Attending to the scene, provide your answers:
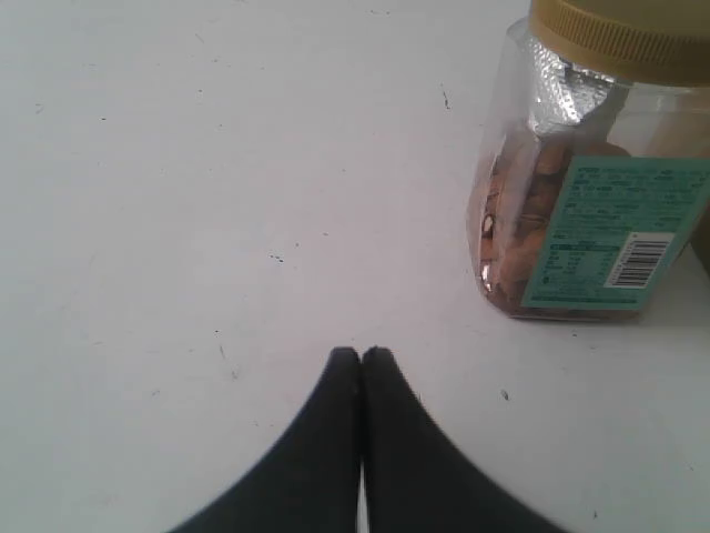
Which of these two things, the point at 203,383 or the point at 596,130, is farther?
the point at 203,383

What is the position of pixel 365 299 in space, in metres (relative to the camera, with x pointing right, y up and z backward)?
(0.006, -0.031, -0.296)

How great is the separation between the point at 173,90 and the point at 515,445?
378mm

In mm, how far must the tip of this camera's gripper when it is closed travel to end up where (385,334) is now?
160

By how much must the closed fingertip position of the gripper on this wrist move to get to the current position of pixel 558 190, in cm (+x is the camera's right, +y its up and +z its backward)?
(8.5, 5.4, -11.3)

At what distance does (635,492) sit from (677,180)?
127 millimetres

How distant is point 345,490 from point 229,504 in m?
0.014

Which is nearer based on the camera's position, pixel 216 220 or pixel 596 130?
pixel 596 130

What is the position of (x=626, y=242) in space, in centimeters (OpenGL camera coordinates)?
(12.2, 0.0, -24.6)

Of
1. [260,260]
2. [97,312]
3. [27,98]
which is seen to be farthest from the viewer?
[27,98]

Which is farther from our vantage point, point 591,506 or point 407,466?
point 591,506

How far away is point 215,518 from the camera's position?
61mm

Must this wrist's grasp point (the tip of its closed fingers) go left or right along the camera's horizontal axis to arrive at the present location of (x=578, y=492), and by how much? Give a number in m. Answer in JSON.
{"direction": "right", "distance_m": 0.089}

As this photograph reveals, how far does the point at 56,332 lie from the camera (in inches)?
10.77

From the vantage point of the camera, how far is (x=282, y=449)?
0.257 feet

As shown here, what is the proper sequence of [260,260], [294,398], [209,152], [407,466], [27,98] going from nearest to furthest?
[407,466], [294,398], [260,260], [209,152], [27,98]

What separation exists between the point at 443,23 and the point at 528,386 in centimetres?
43.6

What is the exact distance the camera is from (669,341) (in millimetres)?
282

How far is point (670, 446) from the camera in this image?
0.240 metres

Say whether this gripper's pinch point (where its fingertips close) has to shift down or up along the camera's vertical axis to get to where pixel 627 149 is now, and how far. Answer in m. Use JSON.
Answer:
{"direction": "up", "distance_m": 0.068}

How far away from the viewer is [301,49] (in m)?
0.527

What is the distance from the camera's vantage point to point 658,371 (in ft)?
0.880

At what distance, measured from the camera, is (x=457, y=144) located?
41.0 centimetres

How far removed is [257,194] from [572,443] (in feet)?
0.757

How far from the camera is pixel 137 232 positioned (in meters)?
0.329

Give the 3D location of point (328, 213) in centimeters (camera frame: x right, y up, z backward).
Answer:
(-1.6, 1.8, -34.7)
